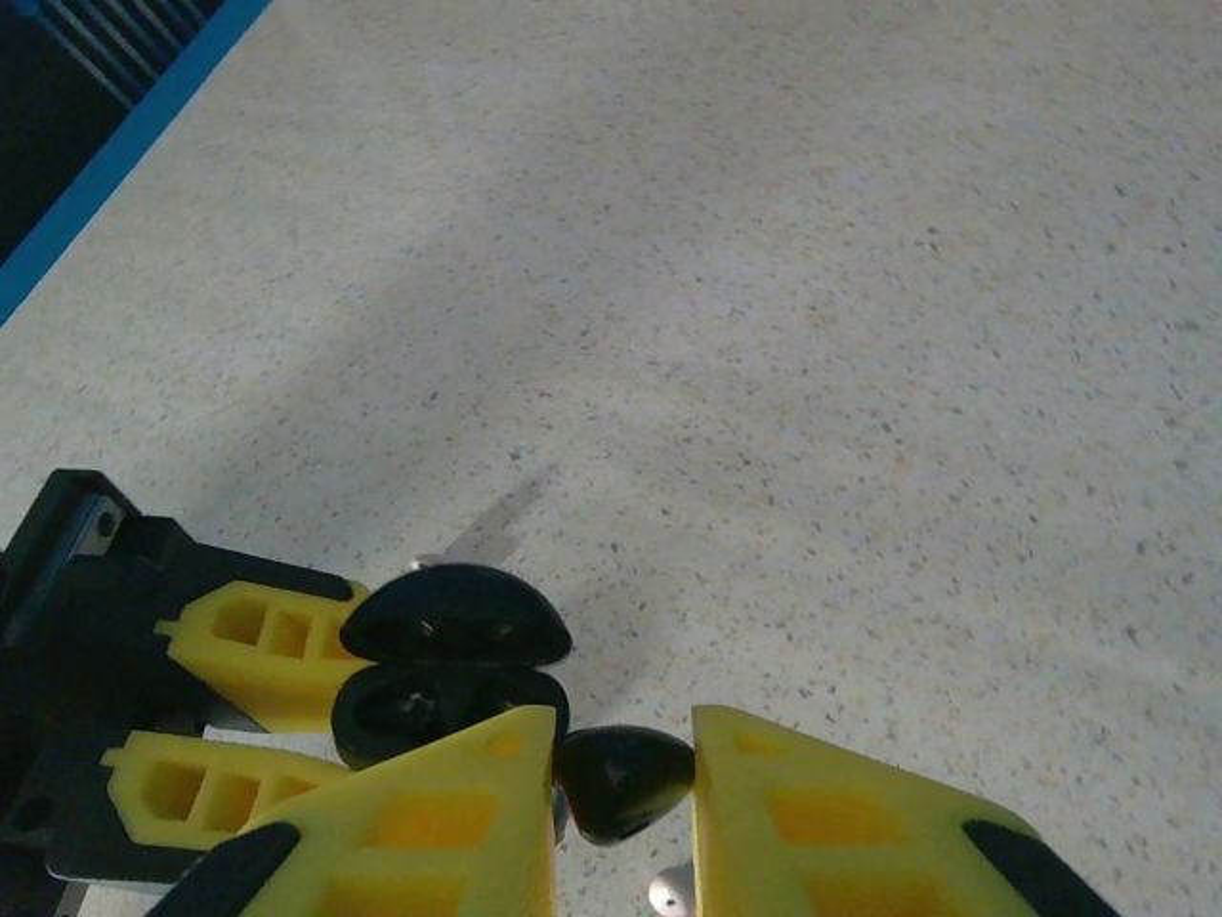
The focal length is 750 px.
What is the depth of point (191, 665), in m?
0.155
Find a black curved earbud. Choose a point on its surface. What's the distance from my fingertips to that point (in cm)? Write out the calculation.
Where the fingertips would meet: pixel (624, 744), depth ≈ 9.3 cm
Black curved earbud: pixel (629, 780), depth ≈ 8.4 cm
Ahead = object depth - fingertip depth = 8.4 - 9.3 = -0.9 cm
Right of the fingertips ≈ 0.0 cm
Down from the fingertips ≈ 0.1 cm
Total distance = sqrt(ahead^2 + right^2 + down^2) = sqrt((-0.9)^2 + 0.0^2 + 0.1^2) = 0.9 cm
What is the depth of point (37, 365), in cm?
51.1
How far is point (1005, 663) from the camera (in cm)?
25.8
